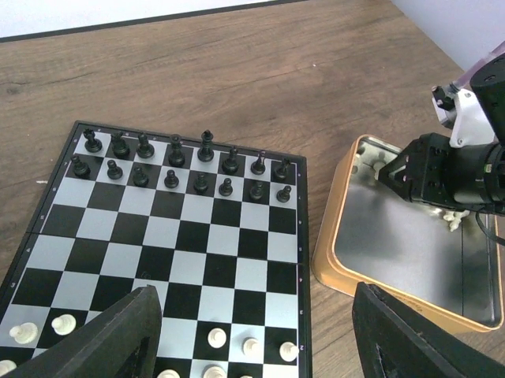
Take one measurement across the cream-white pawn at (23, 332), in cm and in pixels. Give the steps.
True size ~ 1.6 cm
Edge pixels: (21, 324), (27, 343)
Size in the image = sqrt((27 - 21)**2 + (343 - 324)**2) = 20 px
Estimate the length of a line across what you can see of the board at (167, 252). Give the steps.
True size ~ 28.0 cm
Edge pixels: (22, 240), (308, 265)
Size in the image = sqrt((308 - 22)**2 + (265 - 240)**2) = 287 px
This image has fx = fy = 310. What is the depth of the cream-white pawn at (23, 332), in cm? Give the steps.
Depth = focal length * true size / size in the image = 310 * 1.6 / 20 = 24.8 cm
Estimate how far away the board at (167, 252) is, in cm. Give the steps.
Depth = focal length * true size / size in the image = 310 * 28.0 / 287 = 30.2 cm
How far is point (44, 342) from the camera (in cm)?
25.1
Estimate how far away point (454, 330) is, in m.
0.32
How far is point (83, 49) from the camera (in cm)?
43.7
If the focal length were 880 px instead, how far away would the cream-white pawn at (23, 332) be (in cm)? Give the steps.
Depth = focal length * true size / size in the image = 880 * 1.6 / 20 = 70.4 cm
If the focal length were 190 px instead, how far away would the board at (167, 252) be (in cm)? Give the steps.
Depth = focal length * true size / size in the image = 190 * 28.0 / 287 = 18.5 cm
